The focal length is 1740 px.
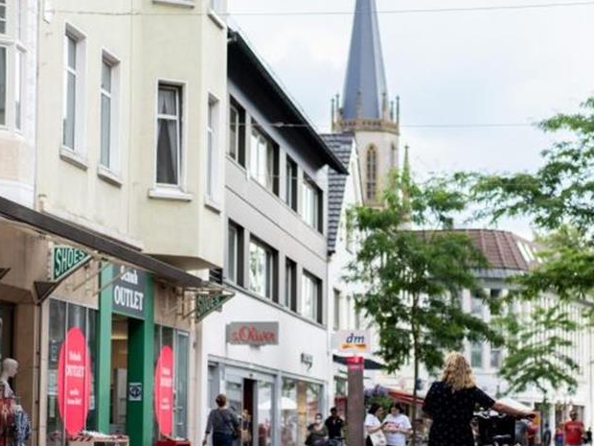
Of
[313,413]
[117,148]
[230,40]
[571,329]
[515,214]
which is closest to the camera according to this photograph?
[117,148]

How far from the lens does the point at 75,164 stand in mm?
26035

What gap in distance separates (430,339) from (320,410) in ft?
24.2

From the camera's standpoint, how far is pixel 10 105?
2310 centimetres

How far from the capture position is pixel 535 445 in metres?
76.6

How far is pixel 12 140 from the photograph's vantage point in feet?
75.7

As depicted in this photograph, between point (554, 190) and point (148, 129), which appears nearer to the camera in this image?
point (148, 129)

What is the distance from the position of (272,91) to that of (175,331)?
9.92m

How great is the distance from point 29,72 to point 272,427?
72.4 feet

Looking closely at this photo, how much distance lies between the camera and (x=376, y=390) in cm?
5294

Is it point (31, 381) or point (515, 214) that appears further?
point (515, 214)

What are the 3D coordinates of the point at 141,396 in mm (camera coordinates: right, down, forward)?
(-2778, 3098, 31243)

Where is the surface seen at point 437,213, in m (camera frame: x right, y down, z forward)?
(3.81, -0.26, 47.13)

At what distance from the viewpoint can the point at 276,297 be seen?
46088 mm

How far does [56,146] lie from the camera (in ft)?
82.1

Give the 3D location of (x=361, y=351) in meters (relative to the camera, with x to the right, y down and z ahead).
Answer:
(1.39, 2.76, 37.43)

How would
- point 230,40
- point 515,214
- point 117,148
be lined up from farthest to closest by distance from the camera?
point 515,214 → point 230,40 → point 117,148

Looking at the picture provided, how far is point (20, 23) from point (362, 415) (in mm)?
11369

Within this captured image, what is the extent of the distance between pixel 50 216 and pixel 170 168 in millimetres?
8320

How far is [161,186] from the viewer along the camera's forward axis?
99.1 ft

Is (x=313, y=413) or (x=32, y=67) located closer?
(x=32, y=67)

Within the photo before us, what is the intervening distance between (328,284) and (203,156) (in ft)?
81.1

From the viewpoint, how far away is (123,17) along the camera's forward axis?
29.1 meters
